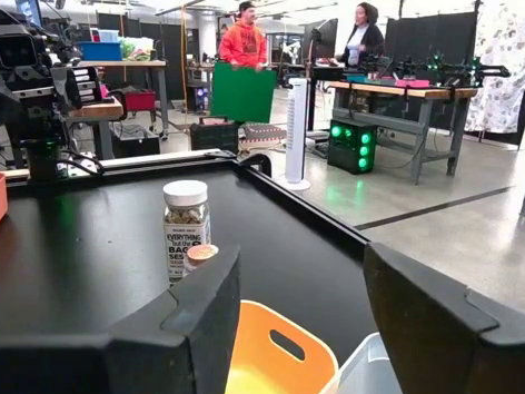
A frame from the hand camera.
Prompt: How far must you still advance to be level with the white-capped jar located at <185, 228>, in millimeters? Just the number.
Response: 250

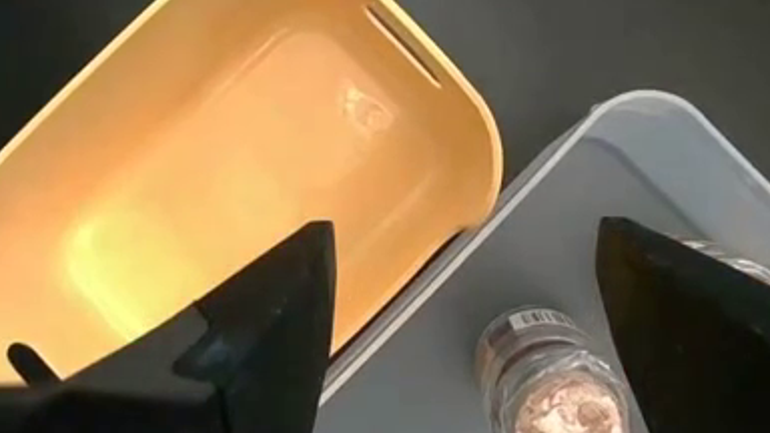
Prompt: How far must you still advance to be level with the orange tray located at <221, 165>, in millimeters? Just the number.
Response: 125

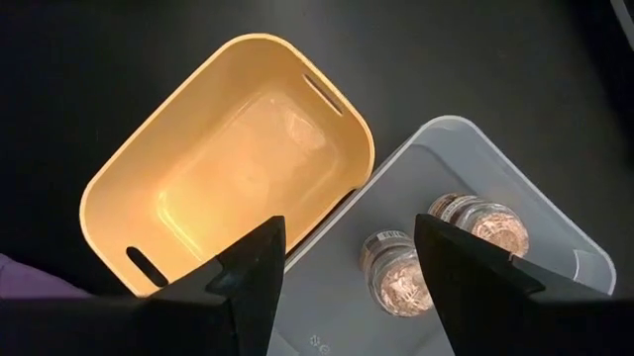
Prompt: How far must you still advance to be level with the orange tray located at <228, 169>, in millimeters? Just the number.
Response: 125

